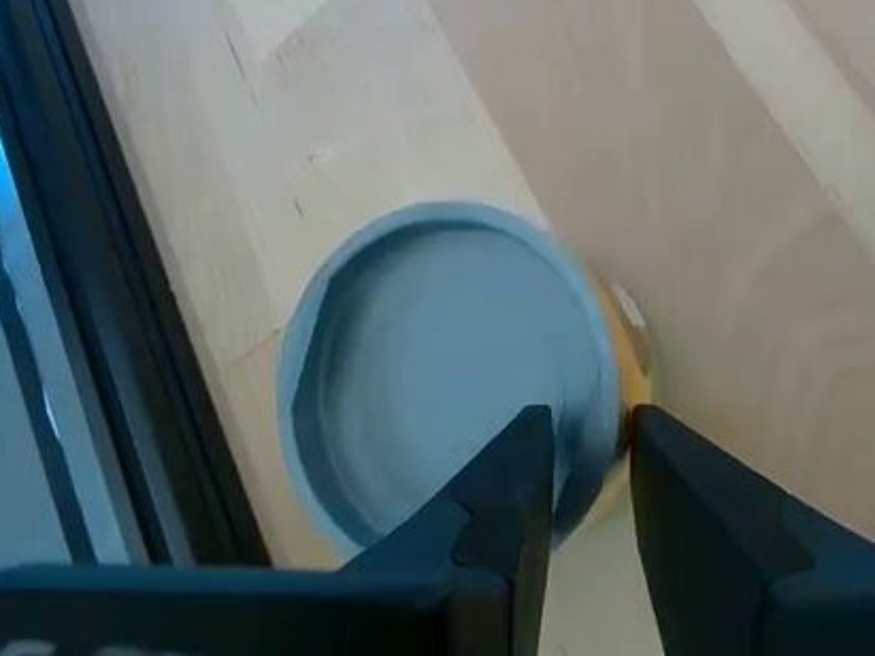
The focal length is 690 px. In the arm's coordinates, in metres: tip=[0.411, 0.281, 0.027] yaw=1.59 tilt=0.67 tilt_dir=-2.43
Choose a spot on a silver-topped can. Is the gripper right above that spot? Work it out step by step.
Silver-topped can: at (443, 361)
Going straight down, the gripper lands at: (587, 434)
Error right in the image ≈ -0.027 m
Error up in the image ≈ 0.013 m
Image right, in the arm's axes = (cos(yaw), sin(yaw)) = (cos(1.59), sin(1.59)) = (-0.019, 1.000)
Image up, in the arm's axes = (-sin(yaw), cos(yaw)) = (-1.000, -0.019)
Move = error right × image right + error up × image up = -0.027 × (-0.019, 1.000) + 0.013 × (-1.000, -0.019) = (-0.012, -0.027) m
Target = tip + move = (0.411, 0.281) + (-0.012, -0.027) = (0.399, 0.254) m
Length of the move = √((-0.012)² + (-0.027)²) = 0.030 m
Lined up (within 0.02 m)? 0.030 ≥ 0.02, so no
